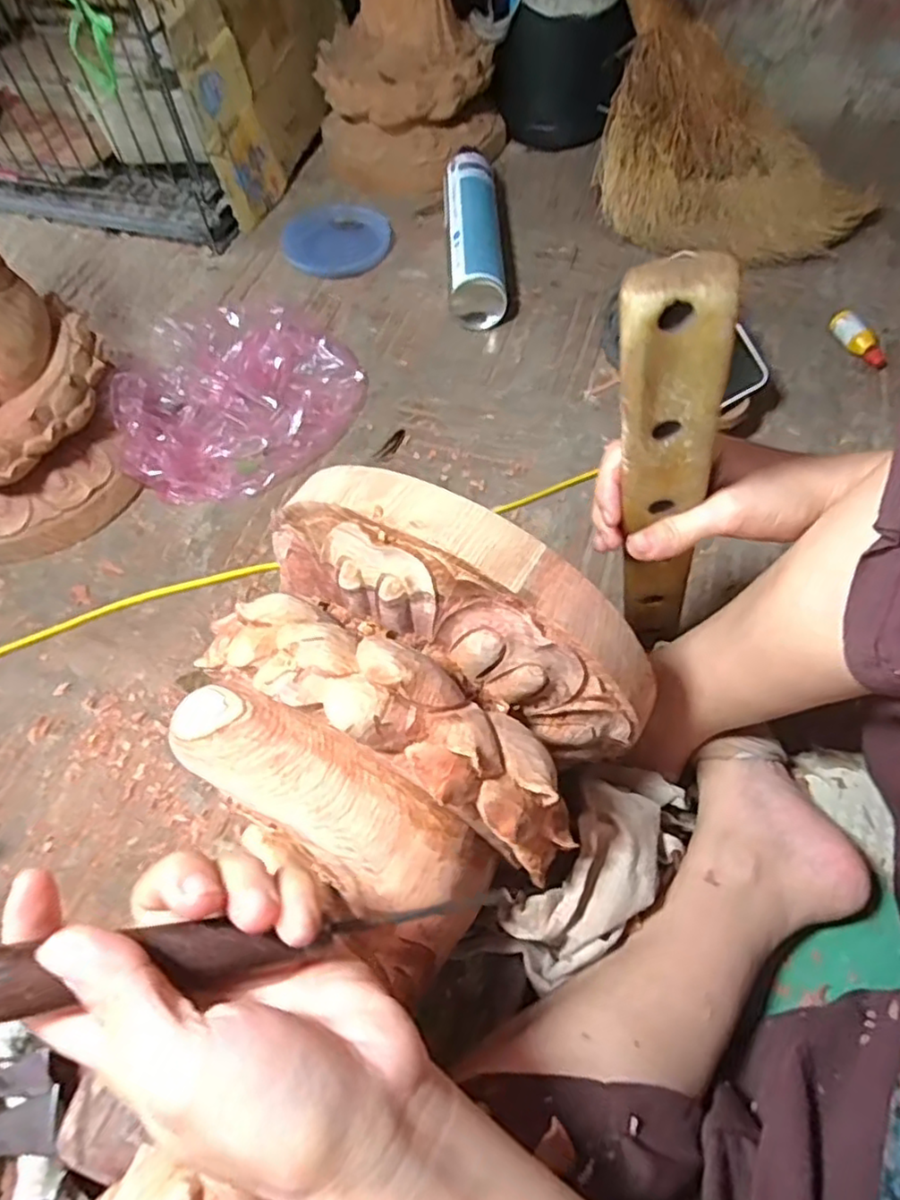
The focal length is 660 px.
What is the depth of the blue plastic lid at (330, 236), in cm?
83.9
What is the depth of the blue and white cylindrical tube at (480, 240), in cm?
79.6
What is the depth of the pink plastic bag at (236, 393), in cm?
68.4
